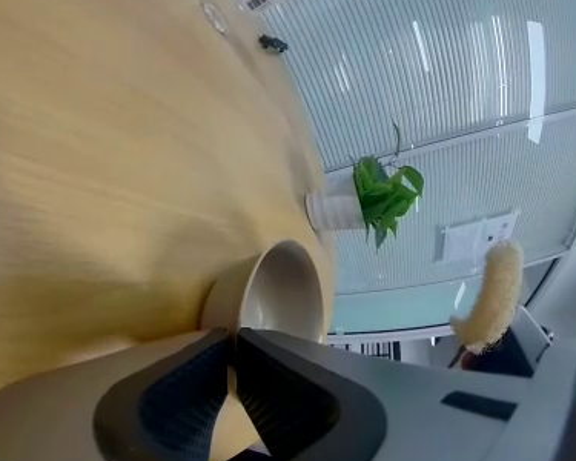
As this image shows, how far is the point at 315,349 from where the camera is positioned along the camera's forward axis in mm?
94

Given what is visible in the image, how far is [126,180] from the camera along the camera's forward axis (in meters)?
0.11

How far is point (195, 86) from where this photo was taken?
18.5cm

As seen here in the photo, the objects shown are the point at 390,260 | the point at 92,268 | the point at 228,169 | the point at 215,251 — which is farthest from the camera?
the point at 390,260

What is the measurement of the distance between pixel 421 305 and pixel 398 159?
1.00m

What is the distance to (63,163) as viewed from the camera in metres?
0.07

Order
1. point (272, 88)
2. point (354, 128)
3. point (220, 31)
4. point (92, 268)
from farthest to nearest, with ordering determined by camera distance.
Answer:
point (354, 128) > point (272, 88) > point (220, 31) > point (92, 268)

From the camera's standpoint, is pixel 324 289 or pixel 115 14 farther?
pixel 324 289

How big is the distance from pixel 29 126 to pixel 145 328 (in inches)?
4.74

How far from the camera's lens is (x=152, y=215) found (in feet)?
0.41

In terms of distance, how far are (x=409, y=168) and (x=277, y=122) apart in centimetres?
26.0

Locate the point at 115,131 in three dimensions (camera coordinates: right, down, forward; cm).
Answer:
(-9.9, -5.9, 10.4)

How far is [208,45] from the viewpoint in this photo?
221 mm

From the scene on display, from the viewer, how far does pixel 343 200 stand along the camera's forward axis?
405 mm

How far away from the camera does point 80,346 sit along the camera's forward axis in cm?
7.3

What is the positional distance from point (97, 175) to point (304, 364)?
0.13m

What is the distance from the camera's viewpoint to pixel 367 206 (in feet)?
1.30

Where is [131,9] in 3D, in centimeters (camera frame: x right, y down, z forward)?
(-11.9, -18.6, 11.5)

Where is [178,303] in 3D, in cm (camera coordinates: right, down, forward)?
(-6.7, 4.8, 13.3)

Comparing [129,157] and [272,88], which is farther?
[272,88]

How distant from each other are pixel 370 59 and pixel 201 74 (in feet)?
2.48

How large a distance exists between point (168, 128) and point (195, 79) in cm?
8.5
